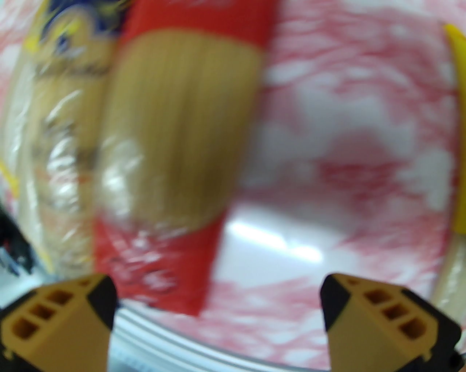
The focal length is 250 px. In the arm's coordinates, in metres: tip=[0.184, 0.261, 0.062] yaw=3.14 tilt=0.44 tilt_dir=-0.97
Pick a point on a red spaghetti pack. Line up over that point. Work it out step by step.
Red spaghetti pack: at (180, 107)
Spot straight below the gripper: (248, 240)
Offset right in the image ~ -0.028 m
Offset up in the image ~ 0.079 m
Image right, in the arm's axes = (cos(yaw), sin(yaw)) = (cos(3.14), sin(3.14)) = (-1.000, 0.002)
Image up, in the arm's axes = (-sin(yaw), cos(yaw)) = (-0.002, -1.000)
Move = offset right * image right + offset up * image up = -0.028 * (-1.000, 0.002) + 0.079 * (-0.002, -1.000) = (0.028, -0.079) m
New position = tip + move = (0.184, 0.261) + (0.028, -0.079) = (0.212, 0.182) m
Length of the move = sqrt(0.028**2 + (-0.079)**2) = 0.084 m
Lined up before moving (within 0.02 m)? 0.084 >= 0.02, so no
